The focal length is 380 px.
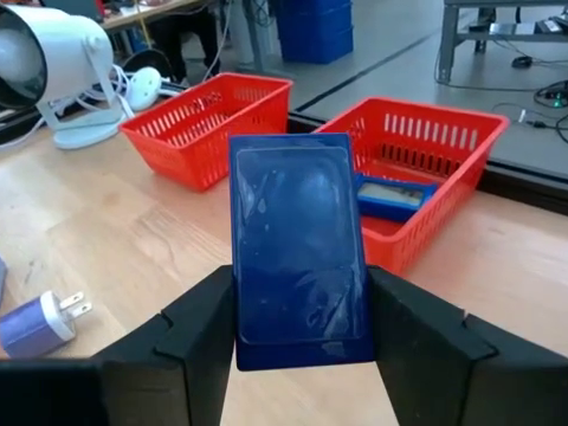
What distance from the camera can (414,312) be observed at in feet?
0.248

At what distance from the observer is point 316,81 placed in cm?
288.0

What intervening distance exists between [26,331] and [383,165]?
29.4cm

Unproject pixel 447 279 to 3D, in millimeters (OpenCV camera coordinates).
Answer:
(98, 40, 236)

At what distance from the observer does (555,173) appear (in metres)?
0.273

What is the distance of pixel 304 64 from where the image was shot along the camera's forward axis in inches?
126.09

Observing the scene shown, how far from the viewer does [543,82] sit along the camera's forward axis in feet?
7.680

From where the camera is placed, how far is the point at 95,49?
17.79 inches

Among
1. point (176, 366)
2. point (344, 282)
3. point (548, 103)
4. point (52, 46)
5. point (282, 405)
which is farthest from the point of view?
point (548, 103)

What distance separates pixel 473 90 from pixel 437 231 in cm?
249.7

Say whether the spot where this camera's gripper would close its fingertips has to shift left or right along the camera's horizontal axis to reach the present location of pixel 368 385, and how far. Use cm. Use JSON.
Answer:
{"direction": "right", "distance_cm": 3.8}

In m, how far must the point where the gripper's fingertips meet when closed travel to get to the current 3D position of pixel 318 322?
0.021

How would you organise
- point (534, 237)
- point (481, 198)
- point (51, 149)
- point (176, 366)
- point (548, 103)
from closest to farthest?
1. point (176, 366)
2. point (534, 237)
3. point (481, 198)
4. point (51, 149)
5. point (548, 103)

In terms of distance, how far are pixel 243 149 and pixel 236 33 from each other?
3354 millimetres

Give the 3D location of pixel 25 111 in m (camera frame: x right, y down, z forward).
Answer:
(-0.408, -0.160, 0.575)

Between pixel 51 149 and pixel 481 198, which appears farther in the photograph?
pixel 51 149

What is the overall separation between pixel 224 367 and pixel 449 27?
278.7cm

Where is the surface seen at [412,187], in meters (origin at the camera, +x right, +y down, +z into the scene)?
(0.095, -0.019, 0.291)

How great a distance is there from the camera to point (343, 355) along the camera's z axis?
0.295 feet

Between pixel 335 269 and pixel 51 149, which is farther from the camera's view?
pixel 51 149

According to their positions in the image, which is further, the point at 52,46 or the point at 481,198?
the point at 52,46

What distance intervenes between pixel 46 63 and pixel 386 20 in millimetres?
4131

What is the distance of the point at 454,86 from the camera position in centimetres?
246.6

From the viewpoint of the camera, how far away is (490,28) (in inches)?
98.95

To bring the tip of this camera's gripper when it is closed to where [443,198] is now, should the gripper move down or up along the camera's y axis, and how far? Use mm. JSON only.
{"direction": "up", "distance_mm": 27}

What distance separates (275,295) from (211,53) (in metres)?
3.145

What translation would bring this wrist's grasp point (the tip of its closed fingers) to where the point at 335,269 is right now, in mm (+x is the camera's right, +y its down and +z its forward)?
(9, -5, -15)
